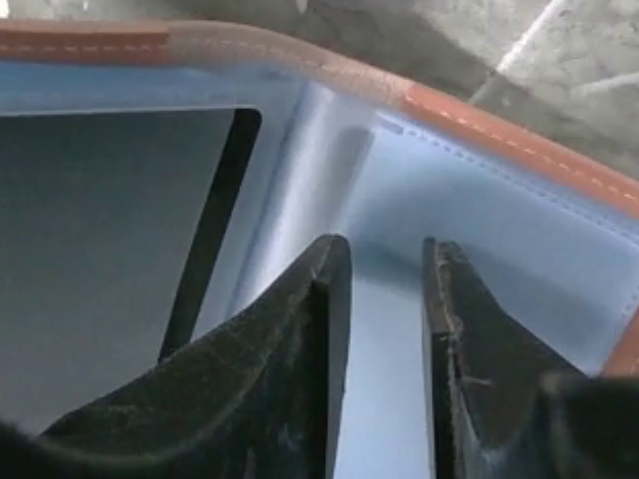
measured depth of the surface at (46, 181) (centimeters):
13.1
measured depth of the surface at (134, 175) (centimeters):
14.1
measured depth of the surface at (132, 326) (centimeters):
15.8
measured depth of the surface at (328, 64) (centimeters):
15.4
